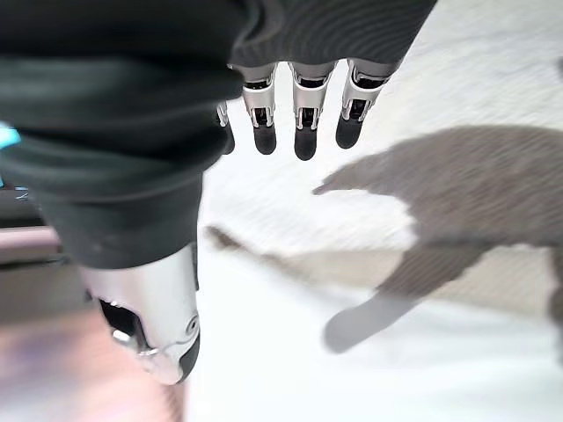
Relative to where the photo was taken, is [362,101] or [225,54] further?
[362,101]

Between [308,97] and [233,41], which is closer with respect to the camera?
[233,41]

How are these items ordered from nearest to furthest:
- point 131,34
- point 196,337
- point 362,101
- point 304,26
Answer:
point 131,34 → point 304,26 → point 196,337 → point 362,101

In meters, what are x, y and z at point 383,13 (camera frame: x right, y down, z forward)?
(0.029, -0.052, 0.070)

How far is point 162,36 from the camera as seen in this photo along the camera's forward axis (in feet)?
0.164

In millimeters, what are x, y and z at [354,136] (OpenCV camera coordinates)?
(50, -50, 160)

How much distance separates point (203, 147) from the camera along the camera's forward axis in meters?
0.064

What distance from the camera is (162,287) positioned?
0.077 metres

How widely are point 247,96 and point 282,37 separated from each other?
80 mm

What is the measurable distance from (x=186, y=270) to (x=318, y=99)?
0.116 meters

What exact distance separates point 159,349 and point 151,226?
0.148 feet

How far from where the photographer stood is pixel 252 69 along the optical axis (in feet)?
0.427

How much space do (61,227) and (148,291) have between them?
2.6 centimetres

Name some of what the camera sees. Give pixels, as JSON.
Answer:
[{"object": "white bedding", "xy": [457, 98]}]

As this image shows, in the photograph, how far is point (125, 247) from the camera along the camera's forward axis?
0.066 metres

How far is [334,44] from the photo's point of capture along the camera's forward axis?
7.8 centimetres

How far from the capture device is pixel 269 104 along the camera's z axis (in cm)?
15.4

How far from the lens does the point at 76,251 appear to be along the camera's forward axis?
0.219 feet
